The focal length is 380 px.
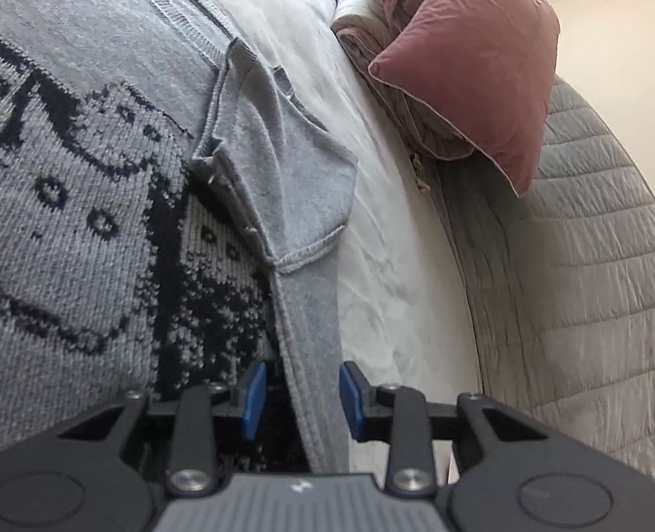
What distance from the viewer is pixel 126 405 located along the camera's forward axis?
3.09 inches

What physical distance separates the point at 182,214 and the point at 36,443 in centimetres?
10.3

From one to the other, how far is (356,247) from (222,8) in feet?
0.77

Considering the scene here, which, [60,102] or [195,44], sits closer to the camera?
[60,102]

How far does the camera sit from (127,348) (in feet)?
0.33

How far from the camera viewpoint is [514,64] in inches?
23.03

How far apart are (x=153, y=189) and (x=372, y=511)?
0.13 meters

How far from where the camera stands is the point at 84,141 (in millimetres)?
106

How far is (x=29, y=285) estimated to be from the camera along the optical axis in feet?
0.25

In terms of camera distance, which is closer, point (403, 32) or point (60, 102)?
point (60, 102)

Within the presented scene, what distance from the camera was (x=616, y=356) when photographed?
59.2 centimetres

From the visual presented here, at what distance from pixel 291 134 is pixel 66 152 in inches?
7.31

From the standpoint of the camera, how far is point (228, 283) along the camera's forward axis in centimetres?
15.4

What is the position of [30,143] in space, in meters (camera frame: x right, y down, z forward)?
(-0.090, -0.039, 0.085)

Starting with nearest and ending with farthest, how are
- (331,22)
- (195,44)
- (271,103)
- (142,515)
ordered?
(142,515), (195,44), (271,103), (331,22)

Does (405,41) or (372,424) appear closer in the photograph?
(372,424)

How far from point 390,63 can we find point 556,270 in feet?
1.76

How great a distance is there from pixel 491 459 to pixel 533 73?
792 mm

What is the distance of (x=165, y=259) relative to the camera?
126 mm

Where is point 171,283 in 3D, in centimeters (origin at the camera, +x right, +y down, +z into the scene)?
(-5.5, 0.6, 12.5)

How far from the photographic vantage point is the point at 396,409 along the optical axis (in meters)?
0.09

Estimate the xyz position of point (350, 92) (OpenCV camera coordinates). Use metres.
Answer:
(0.038, -0.264, 0.532)

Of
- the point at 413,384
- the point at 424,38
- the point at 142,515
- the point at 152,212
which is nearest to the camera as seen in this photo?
the point at 142,515
